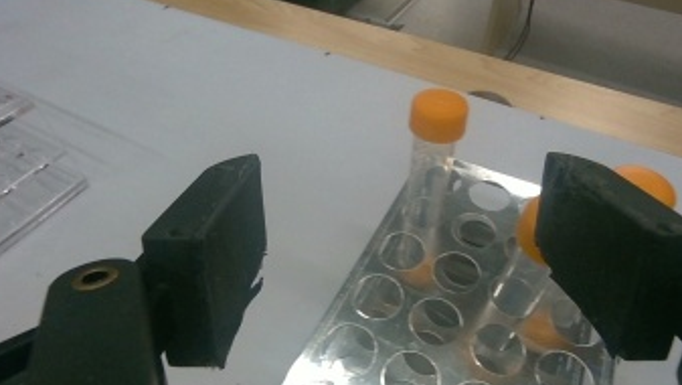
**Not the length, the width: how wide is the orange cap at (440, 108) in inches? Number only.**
0.8

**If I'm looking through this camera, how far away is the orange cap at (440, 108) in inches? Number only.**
6.1

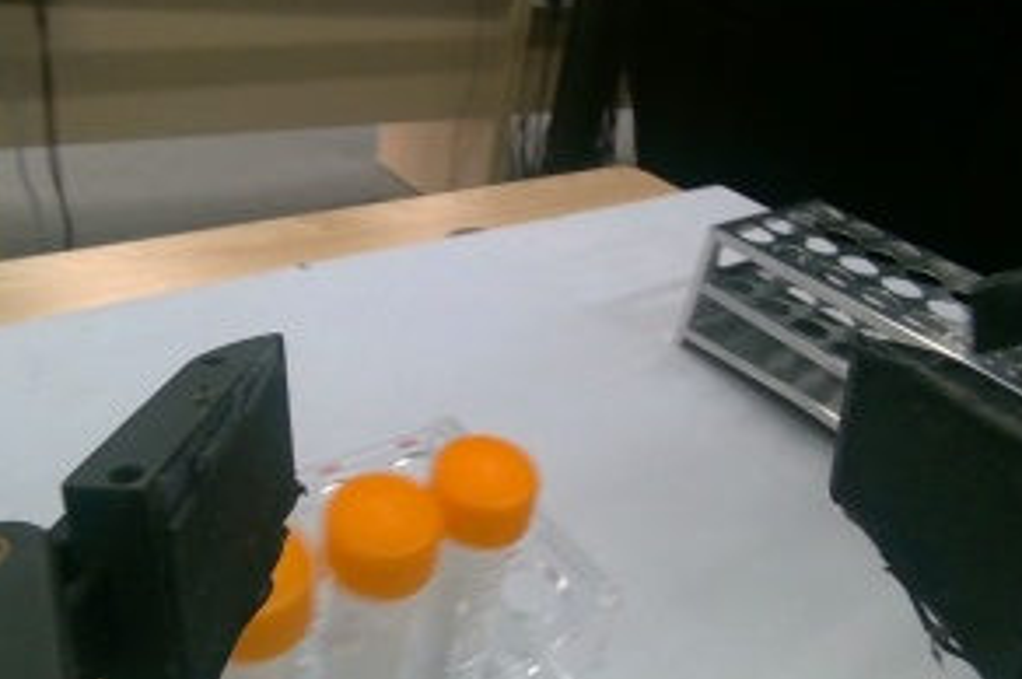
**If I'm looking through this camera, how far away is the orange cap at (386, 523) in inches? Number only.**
5.0

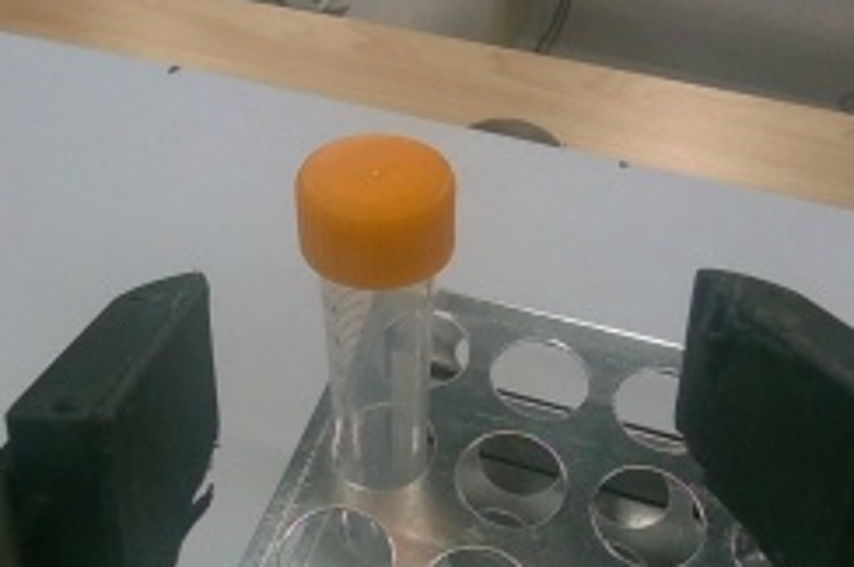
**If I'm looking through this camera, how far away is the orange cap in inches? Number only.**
3.8

